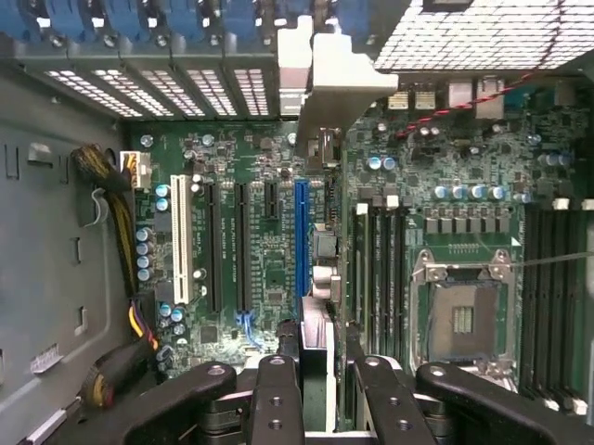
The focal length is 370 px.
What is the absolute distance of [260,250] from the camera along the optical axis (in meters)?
0.255

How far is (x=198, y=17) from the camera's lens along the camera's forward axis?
129mm

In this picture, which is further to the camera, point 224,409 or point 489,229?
point 489,229

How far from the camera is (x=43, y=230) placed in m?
0.168

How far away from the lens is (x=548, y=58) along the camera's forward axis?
0.646ft

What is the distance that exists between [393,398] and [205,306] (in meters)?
0.191

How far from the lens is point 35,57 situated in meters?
0.141

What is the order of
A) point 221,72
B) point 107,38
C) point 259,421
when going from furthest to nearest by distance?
1. point 221,72
2. point 107,38
3. point 259,421

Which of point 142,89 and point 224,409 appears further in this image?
point 142,89

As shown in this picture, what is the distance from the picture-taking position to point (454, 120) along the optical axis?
0.249m

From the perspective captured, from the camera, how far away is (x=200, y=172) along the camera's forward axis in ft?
0.816

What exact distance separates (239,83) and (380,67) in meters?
0.085

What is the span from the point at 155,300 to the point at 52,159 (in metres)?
0.116

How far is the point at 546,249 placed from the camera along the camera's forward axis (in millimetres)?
259

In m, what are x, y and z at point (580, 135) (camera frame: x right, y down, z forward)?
(0.202, -0.065, 0.256)

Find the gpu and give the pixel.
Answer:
(320, 148)

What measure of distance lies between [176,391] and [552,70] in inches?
10.30

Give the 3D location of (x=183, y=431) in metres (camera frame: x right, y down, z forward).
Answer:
(-0.028, 0.051, 0.091)
